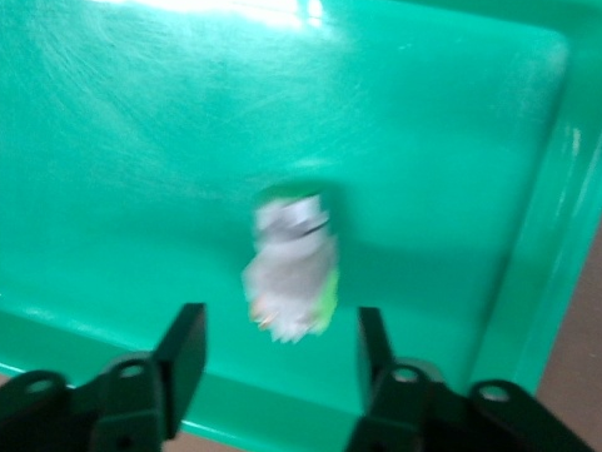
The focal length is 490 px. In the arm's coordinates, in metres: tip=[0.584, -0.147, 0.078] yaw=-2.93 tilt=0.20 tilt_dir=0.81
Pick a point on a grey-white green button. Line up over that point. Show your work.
Grey-white green button: pixel (295, 269)
Spot straight below the gripper: (307, 283)
Offset right in the picture ≈ -0.005 m
Offset up in the picture ≈ 0.005 m
Picture right, in the arm's axes = (cos(yaw), sin(yaw)) = (cos(-2.93), sin(-2.93)) = (-0.978, -0.210)
Picture up, in the arm's axes = (-sin(yaw), cos(yaw)) = (0.210, -0.978)
Move = offset right * picture right + offset up * picture up = -0.005 * (-0.978, -0.210) + 0.005 * (0.210, -0.978) = (0.006, -0.004) m
Goal = tip + move = (0.584, -0.147) + (0.006, -0.004) = (0.590, -0.151) m
Length of the move = sqrt(0.006^2 + (-0.004)^2) = 0.007 m
Lined up already (within 0.02 m)? 0.007 < 0.02, so yes
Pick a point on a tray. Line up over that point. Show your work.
Tray: pixel (56, 63)
Spot straight below the gripper: (307, 283)
Offset right in the picture ≈ -0.130 m
Offset up in the picture ≈ 0.100 m
Picture right, in the arm's axes = (cos(yaw), sin(yaw)) = (cos(-2.93), sin(-2.93)) = (-0.978, -0.210)
Picture up, in the arm's axes = (-sin(yaw), cos(yaw)) = (0.210, -0.978)
Move = offset right * picture right + offset up * picture up = -0.130 * (-0.978, -0.210) + 0.100 * (0.210, -0.978) = (0.148, -0.070) m
Goal = tip + move = (0.584, -0.147) + (0.148, -0.070) = (0.732, -0.217) m
Length of the move = sqrt(0.148^2 + (-0.070)^2) = 0.164 m
Lined up already (within 0.02 m)? 0.164 >= 0.02, so no
